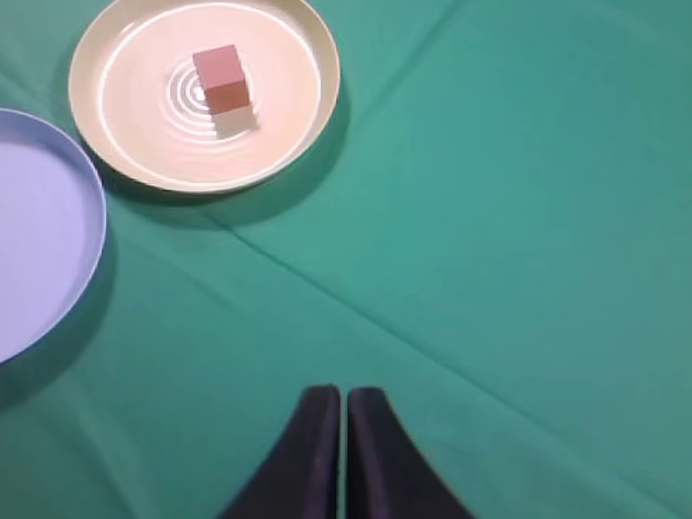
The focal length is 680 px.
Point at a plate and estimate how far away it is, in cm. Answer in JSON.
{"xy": [124, 131], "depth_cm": 49.4}
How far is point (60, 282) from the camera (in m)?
0.441
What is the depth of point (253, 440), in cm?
40.9
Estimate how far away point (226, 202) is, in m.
0.474
